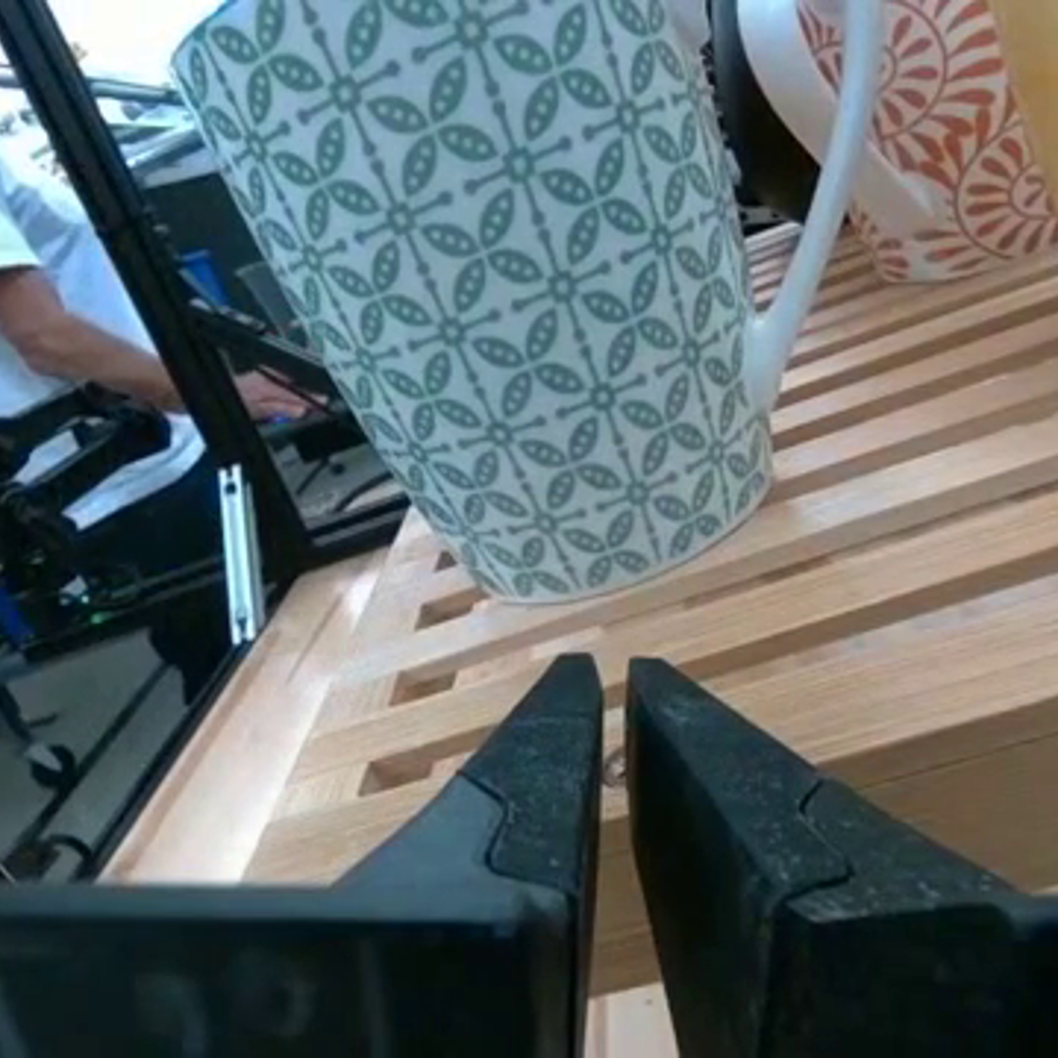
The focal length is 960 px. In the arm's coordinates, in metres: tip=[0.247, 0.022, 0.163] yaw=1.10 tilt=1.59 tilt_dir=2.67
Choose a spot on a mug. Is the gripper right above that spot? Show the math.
Mug: pixel (468, 142)
Where the gripper would land: (667, 814)
Gap right in the picture ~ 0.005 m, after correcting for the viewing angle (in raw pixels, the point is left of the landing spot)
Gap up in the picture ~ 0.051 m
Picture right, in the arm's axes = (cos(yaw), sin(yaw)) = (cos(1.10), sin(1.10)) = (0.454, 0.891)
Picture up, in the arm's axes = (-sin(yaw), cos(yaw)) = (-0.891, 0.454)
Move = gap right * picture right + gap up * picture up = 0.005 * (0.454, 0.891) + 0.051 * (-0.891, 0.454) = (-0.043, 0.028) m
New position = tip + move = (0.247, 0.022) + (-0.043, 0.028) = (0.204, 0.050) m
Distance to move = sqrt((-0.043)**2 + 0.028**2) = 0.051 m
Lined up (within 0.02 m)? 0.051 >= 0.02, so no
